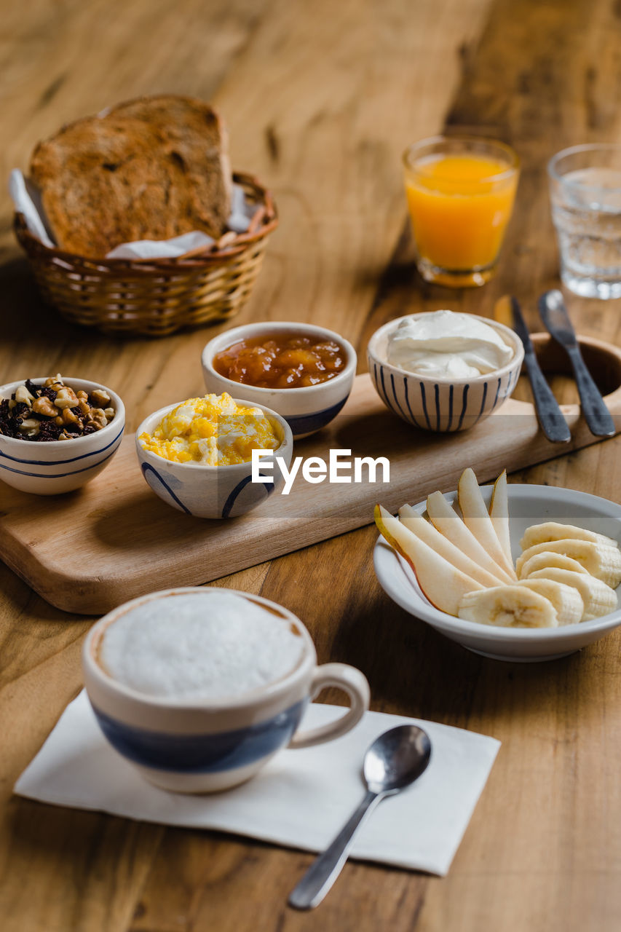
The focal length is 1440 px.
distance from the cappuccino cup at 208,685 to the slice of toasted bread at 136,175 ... 0.61 meters
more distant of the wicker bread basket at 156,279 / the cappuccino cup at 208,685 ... The wicker bread basket
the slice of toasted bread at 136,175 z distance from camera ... 1.10 meters
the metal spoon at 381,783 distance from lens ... 0.62 meters
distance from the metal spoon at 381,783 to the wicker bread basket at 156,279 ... 0.47 meters
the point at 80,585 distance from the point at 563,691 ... 0.25 meters
